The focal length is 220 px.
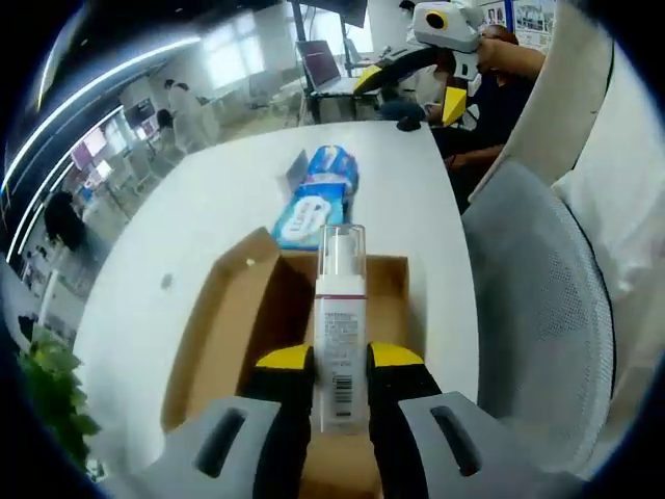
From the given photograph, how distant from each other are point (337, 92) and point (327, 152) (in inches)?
17.89

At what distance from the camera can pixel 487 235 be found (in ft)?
1.025

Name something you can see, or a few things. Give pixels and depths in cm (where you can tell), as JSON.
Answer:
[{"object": "white table", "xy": [208, 197], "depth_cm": 55.6}, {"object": "open brown cardboard shoe box", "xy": [260, 313], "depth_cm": 21.9}, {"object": "grey mesh office chair", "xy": [540, 301]}, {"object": "clear bottle", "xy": [340, 332]}]

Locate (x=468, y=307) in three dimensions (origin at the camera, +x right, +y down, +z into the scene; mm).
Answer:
(183, 85, 267)

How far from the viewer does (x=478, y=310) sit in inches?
11.39

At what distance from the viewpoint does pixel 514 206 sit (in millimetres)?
253

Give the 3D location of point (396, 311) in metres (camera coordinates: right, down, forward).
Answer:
(0.076, 0.087, 0.283)

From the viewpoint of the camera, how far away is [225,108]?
3497 millimetres

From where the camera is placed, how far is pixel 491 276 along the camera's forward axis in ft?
0.941

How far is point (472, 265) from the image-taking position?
0.337 m

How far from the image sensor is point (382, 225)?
1.260 ft

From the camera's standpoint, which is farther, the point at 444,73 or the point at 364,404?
the point at 444,73

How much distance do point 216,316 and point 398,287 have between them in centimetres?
28.4

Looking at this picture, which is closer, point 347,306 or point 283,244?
point 347,306

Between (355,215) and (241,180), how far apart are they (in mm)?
381

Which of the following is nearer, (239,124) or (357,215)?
(357,215)

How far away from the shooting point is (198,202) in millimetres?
549

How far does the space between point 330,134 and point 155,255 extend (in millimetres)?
656
